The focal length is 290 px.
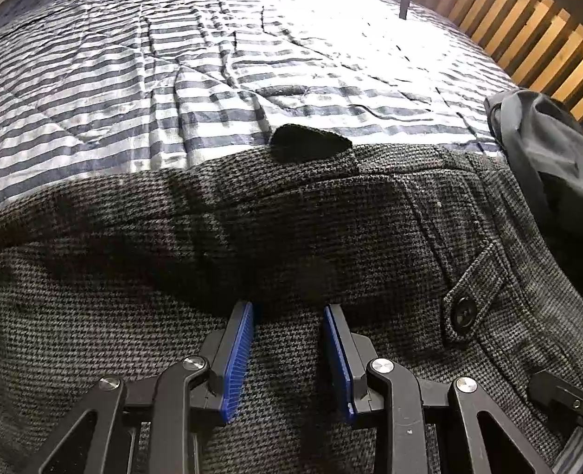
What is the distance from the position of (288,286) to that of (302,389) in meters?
0.043

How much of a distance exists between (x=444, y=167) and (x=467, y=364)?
10.4 cm

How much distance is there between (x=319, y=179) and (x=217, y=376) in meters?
0.082

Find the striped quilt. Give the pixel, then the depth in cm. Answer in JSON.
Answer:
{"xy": [193, 71], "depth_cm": 17.8}

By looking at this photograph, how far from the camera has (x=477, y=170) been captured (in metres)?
0.144

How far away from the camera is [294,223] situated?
0.374ft

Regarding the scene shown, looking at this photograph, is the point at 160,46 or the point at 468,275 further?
the point at 160,46

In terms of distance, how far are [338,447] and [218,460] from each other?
46 mm

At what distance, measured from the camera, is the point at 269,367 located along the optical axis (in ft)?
0.345

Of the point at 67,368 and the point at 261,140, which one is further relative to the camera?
the point at 261,140

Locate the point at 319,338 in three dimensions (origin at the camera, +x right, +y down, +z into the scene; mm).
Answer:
(11, 41, 112)

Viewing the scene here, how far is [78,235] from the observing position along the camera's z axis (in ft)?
0.327

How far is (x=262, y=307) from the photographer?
0.382 feet

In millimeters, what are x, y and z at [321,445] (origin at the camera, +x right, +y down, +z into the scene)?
(12, 81, 90)

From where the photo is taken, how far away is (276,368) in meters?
0.105

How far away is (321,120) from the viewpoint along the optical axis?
182mm

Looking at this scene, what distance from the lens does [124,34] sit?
189 mm

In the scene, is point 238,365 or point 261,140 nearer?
point 238,365
